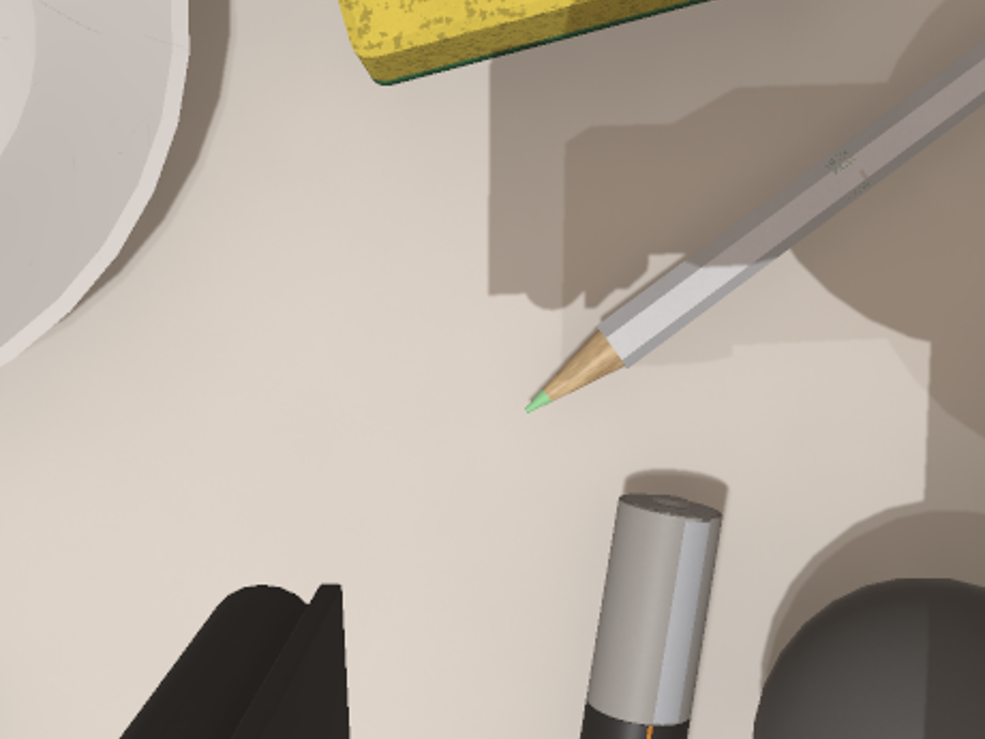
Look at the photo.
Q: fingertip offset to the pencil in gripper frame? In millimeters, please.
The gripper-frame move from the fingertips to the pencil is 26 millimetres right, 25 millimetres up and 150 millimetres forward.
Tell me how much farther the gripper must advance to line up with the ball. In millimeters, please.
Along where the gripper points, the separation between its tips and the ball is 90 millimetres.
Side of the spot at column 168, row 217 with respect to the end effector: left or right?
Relative to the gripper, the spot at column 168, row 217 is on the left.
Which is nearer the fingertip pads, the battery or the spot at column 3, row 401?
Checking the battery against the spot at column 3, row 401, the one nearer my gripper is the battery.
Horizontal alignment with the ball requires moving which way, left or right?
Aligning the TCP with the ball requires a shift to the right.
